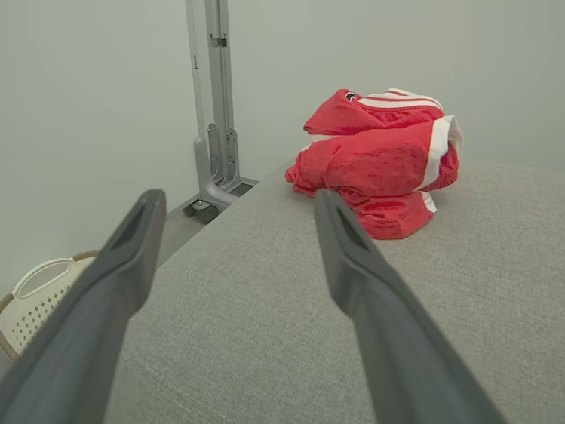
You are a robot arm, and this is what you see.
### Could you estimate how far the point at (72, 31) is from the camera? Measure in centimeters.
50.7

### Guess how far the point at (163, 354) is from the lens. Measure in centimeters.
23.6

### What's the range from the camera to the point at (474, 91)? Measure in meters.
0.711

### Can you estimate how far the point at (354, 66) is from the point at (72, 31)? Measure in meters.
0.542

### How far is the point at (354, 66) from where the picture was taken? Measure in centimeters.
77.3

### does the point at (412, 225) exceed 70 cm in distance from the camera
No.

